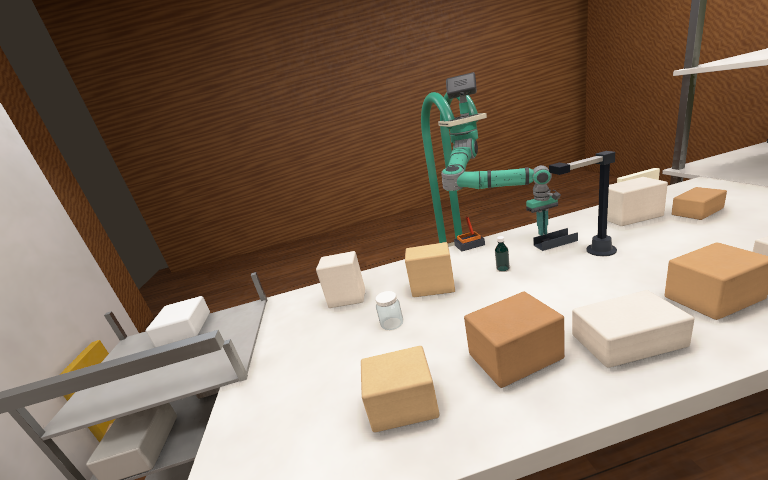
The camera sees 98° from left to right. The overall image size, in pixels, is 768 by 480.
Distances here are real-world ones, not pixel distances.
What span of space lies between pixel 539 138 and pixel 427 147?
3.55 m

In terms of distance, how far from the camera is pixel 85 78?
3.84m

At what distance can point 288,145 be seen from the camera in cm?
448.9

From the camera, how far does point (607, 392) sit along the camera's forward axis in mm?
832

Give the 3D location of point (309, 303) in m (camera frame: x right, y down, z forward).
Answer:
(-0.342, 0.292, 1.537)

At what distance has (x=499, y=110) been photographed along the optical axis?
486.7 cm

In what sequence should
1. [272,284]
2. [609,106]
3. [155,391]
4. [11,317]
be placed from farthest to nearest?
[609,106] → [272,284] → [11,317] → [155,391]

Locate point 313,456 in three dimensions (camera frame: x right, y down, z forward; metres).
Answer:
(-0.177, 0.543, 0.839)

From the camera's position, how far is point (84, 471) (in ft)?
6.13

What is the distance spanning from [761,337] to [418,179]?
4.29 m

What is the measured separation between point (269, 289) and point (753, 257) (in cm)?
355.8

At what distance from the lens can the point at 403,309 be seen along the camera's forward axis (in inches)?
52.69

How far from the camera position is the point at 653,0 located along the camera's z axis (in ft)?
11.59

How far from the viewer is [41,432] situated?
1.09 metres

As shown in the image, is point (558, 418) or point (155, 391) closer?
point (558, 418)

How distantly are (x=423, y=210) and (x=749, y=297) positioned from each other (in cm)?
408.0

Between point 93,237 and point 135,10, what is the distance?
2.61 meters

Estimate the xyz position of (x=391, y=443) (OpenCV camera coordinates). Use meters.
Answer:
(0.019, 0.503, 0.827)

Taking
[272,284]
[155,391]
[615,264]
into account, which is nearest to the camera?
[155,391]

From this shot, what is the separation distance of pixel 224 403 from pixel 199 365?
0.27 meters

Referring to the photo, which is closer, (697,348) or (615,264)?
(697,348)

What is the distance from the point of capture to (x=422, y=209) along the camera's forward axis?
16.491 feet

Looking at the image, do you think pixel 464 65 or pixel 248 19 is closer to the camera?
pixel 248 19
